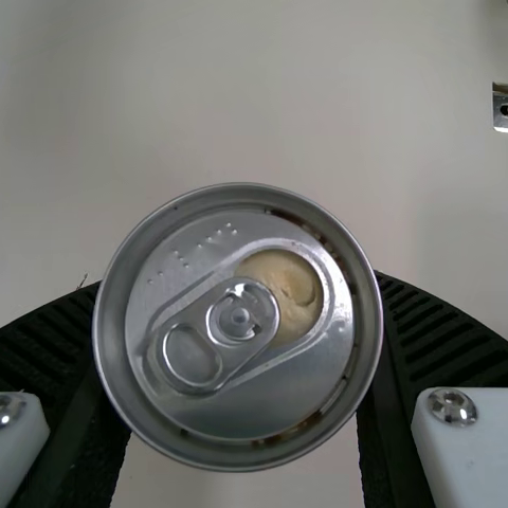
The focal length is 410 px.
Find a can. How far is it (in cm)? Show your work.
Pixel: (231, 376)
Edge pixels: (93, 328), (381, 328)
Span in the image = 381 - 93 = 288 px
Actual span ≈ 6.0 cm
Distance from the camera = focal length · actual span / span in the image = 410 · 6.0 / 288 = 8.5 cm
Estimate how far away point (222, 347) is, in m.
0.084
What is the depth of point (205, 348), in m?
0.085
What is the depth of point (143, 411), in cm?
8.2
